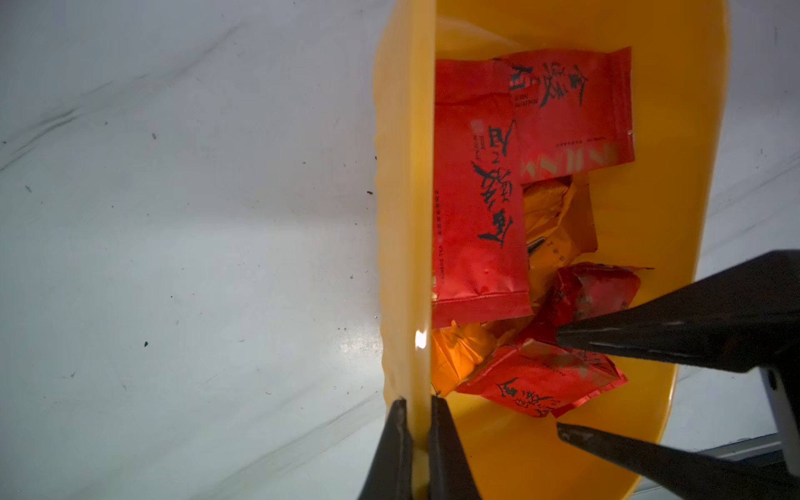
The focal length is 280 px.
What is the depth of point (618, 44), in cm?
15.7
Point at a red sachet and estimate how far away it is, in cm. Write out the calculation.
Location: (479, 221)
Endpoints: (471, 61), (482, 321)
Span in pixels = sqrt((482 - 471)**2 + (321 - 61)**2) = 260 px
Actual span ~ 12.1 cm
Distance from the camera = focal length * actual span / span in pixels = 280 * 12.1 / 260 = 13.0 cm
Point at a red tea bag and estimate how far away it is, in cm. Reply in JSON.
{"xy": [540, 379], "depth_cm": 15.3}
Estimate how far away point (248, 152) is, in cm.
17.1
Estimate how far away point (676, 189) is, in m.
0.16
